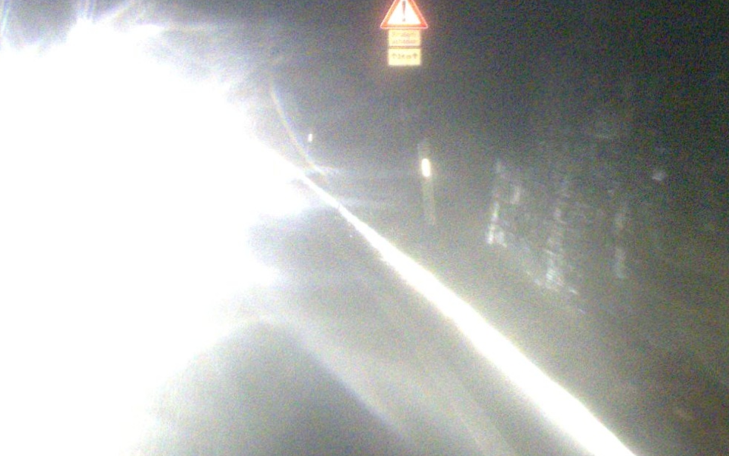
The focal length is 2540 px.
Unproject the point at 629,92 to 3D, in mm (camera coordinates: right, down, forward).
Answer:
(1768, -899, 16998)

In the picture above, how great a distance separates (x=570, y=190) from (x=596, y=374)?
643 centimetres

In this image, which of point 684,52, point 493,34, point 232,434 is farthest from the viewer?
point 493,34

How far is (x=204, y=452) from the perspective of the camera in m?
11.1

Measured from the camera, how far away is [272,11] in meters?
44.3

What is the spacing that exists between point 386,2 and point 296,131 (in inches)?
108

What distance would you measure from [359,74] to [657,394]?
1297 inches

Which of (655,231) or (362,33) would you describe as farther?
(362,33)

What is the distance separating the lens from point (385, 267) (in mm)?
23153

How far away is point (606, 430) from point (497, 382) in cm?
234

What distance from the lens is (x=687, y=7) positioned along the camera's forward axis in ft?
48.9

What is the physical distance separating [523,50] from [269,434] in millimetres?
33195

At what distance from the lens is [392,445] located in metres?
11.5

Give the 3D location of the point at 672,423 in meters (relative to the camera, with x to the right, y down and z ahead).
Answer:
(1.34, 0.85, 11.17)

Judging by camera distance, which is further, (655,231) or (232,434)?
(655,231)

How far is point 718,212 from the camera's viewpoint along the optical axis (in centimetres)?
1318

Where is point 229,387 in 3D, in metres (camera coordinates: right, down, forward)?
(-0.73, 0.86, 13.74)

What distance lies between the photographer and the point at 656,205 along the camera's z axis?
15.2 m

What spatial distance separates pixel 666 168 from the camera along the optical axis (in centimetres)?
1497

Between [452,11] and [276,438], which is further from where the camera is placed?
[452,11]

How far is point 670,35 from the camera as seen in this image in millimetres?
15343

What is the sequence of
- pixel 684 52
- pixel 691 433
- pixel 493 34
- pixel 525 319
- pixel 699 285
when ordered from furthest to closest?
pixel 493 34 > pixel 525 319 > pixel 684 52 > pixel 699 285 > pixel 691 433

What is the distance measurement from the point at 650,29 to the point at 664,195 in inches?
67.4
